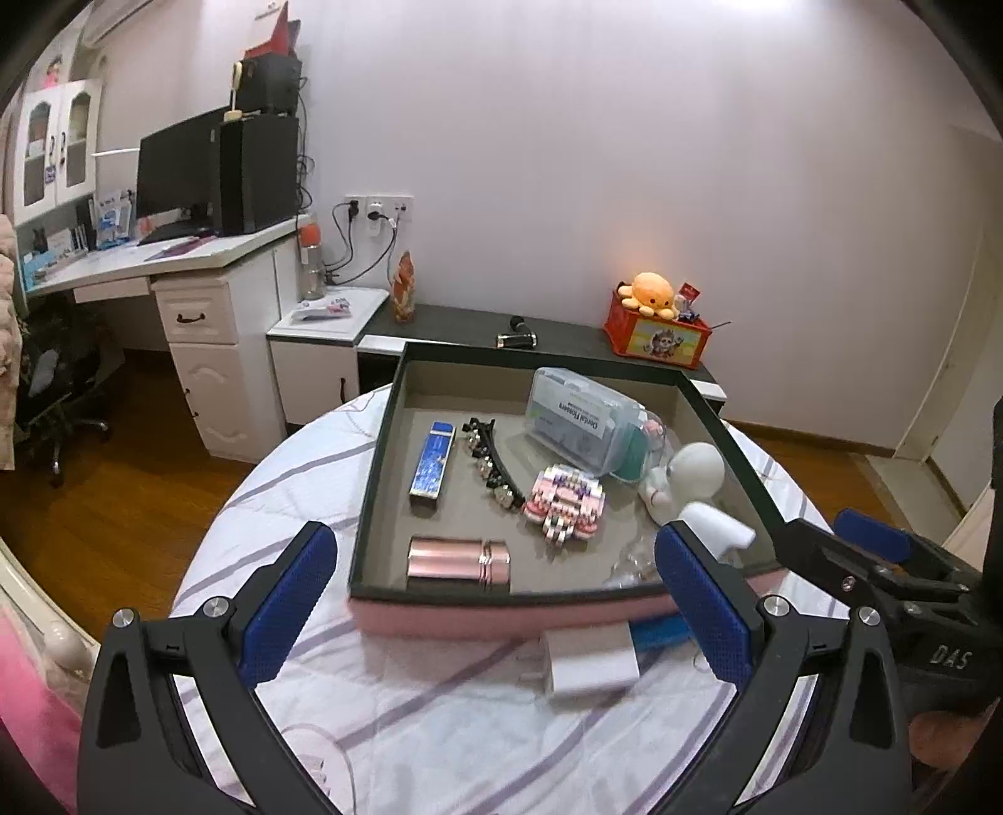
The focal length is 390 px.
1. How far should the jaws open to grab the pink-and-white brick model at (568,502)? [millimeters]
52 mm
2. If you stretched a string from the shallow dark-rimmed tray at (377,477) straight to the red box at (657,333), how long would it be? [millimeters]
1157 mm
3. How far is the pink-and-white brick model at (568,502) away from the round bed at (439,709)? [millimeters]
155 mm
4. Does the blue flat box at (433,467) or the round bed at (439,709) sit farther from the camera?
the blue flat box
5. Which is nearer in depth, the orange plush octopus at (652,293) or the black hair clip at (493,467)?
the black hair clip
